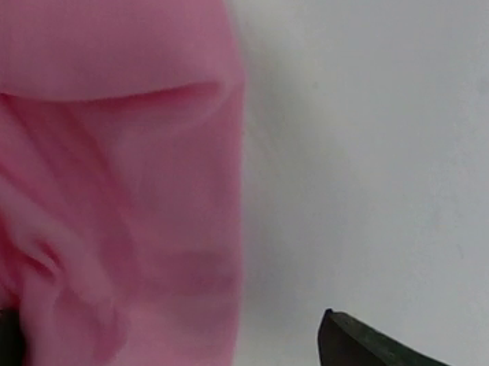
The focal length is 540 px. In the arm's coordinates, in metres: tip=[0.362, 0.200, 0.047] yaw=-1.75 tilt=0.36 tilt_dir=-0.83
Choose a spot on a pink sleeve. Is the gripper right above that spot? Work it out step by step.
Pink sleeve: at (106, 289)
Where the gripper would land: (148, 260)
Gap right in the image ~ -0.014 m
Gap up in the image ~ -0.008 m
Image right, in the arm's axes = (cos(yaw), sin(yaw)) = (cos(-1.75), sin(-1.75)) = (-0.178, -0.984)
Image up, in the arm's axes = (-sin(yaw), cos(yaw)) = (0.984, -0.178)
Move = gap right * image right + gap up * image up = -0.014 * (-0.178, -0.984) + (-0.008) * (0.984, -0.178) = (-0.005, 0.015) m
New position = tip + move = (0.362, 0.200) + (-0.005, 0.015) = (0.357, 0.215) m
Distance to move = sqrt((-0.005)**2 + 0.015**2) = 0.016 m
Lined up (within 0.02 m)? 0.016 < 0.02, so yes
